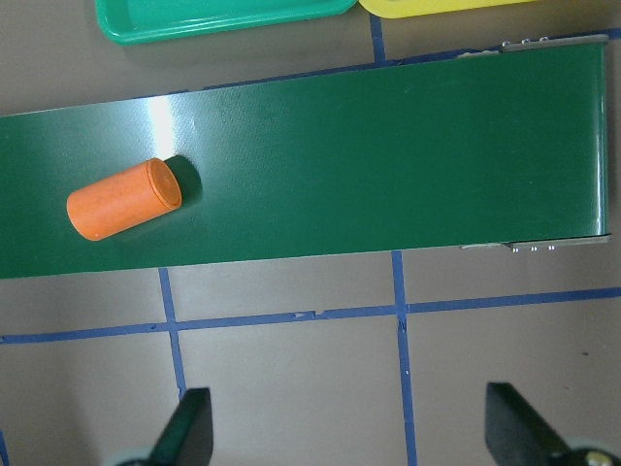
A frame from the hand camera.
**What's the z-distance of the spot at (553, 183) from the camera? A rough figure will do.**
36 cm

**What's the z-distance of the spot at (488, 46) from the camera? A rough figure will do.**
41 cm

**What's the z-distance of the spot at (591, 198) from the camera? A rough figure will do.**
36 cm

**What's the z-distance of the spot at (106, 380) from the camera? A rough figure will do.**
51 cm

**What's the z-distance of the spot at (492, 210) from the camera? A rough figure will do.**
37 cm

